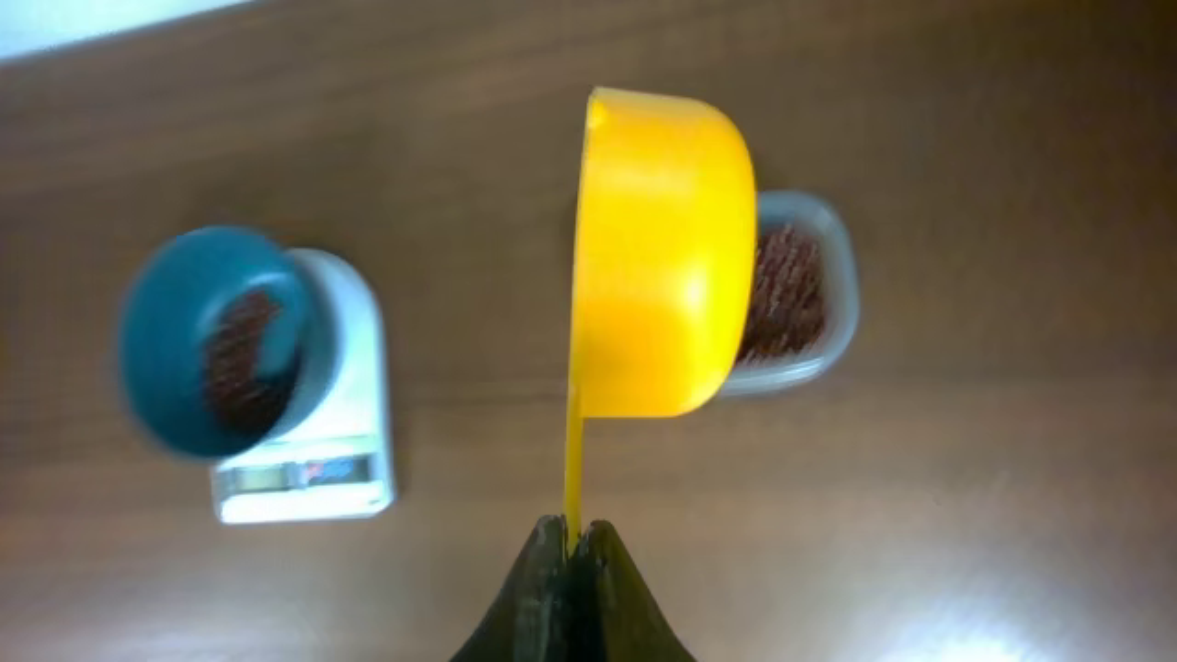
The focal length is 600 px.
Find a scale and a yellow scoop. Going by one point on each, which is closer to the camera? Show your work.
Scale: pixel (313, 475), depth ~ 50.8 cm
Yellow scoop: pixel (668, 186), depth ~ 10.3 cm
Depths: 10.3 < 50.8
Closer to the camera: yellow scoop
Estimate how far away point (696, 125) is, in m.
0.110
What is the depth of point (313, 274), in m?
0.502
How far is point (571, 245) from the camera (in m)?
0.507
